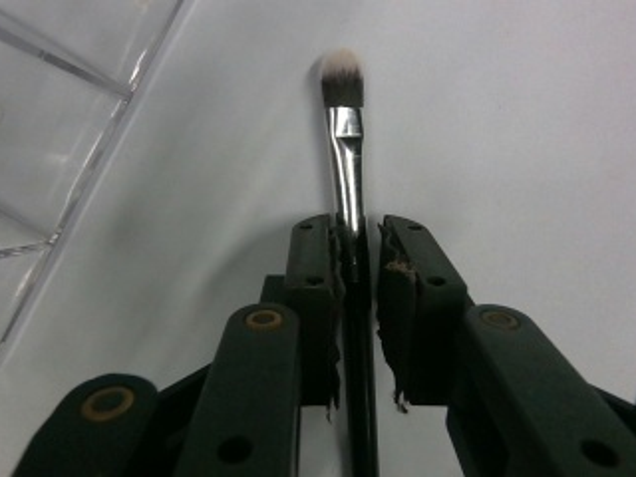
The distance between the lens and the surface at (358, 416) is 3.8 inches.
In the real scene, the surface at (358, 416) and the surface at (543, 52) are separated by 3.8 inches, point to point.
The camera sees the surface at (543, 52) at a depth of 4.1 inches.
